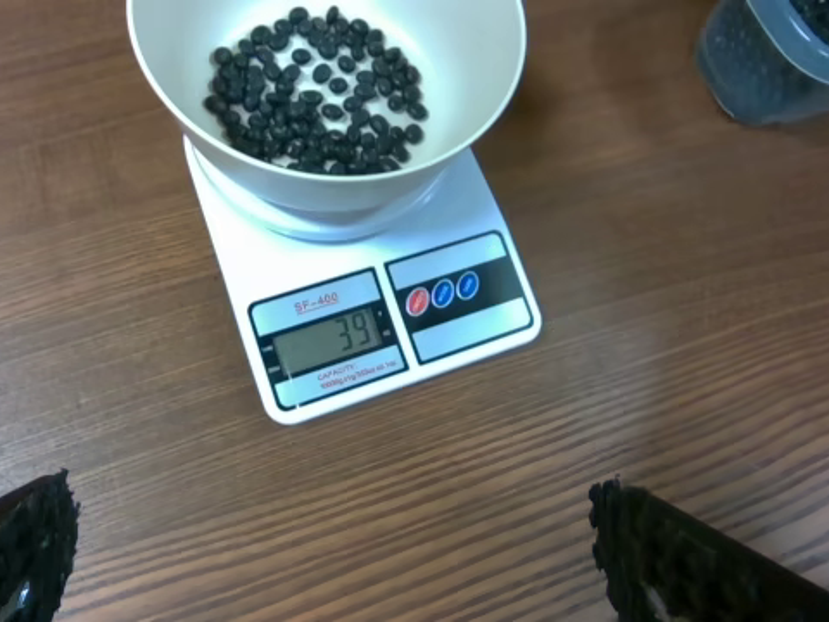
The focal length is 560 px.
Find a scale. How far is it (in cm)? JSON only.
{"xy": [384, 296], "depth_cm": 28.7}
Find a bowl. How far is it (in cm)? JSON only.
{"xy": [460, 37], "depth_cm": 28.5}
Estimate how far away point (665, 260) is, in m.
0.335
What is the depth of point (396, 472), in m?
0.282
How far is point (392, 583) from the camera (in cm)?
26.7
